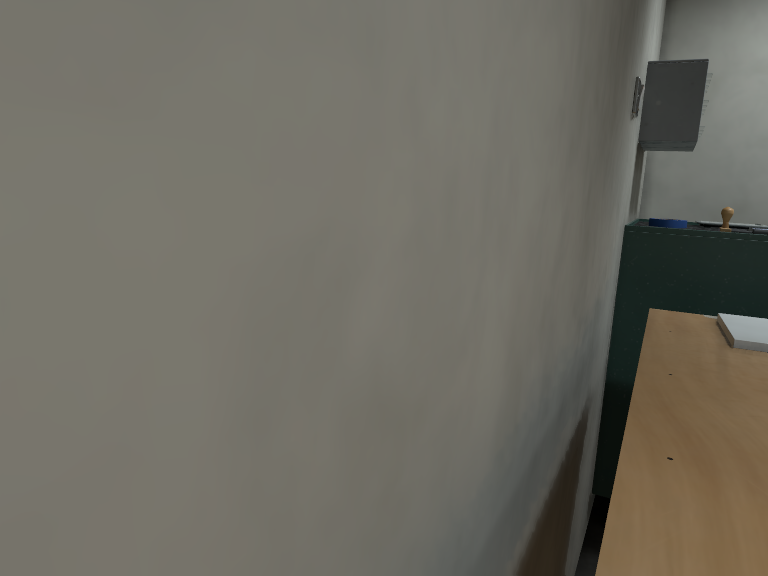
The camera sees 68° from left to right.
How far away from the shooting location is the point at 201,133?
154 millimetres

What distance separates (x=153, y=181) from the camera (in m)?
0.142

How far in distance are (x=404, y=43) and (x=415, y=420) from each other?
0.649ft

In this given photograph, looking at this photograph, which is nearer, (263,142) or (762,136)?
(263,142)

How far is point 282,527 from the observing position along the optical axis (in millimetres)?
215

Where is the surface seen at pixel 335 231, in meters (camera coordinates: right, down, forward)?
(-0.019, -0.022, 0.223)

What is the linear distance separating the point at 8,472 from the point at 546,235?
564 mm

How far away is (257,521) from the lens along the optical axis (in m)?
0.200

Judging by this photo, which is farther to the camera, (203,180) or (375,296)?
(375,296)

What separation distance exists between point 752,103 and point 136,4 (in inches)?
102.81

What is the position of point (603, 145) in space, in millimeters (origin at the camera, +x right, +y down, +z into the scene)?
(374, -243, 977)

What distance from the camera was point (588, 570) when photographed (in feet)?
5.355

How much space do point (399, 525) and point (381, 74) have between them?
239 mm

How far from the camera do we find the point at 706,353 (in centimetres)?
97.1

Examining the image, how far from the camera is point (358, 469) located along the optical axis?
267mm

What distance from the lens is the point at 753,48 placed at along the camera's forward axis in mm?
2171

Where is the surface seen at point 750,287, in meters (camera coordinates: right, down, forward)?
(0.986, -0.001, 1.544)

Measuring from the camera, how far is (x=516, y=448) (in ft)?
2.000

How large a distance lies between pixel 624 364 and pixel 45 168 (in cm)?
179.7

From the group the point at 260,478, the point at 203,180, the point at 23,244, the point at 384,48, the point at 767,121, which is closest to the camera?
the point at 23,244

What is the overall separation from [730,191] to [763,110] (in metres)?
0.315

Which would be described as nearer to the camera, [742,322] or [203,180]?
[203,180]

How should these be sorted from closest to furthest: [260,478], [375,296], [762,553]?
[260,478], [375,296], [762,553]
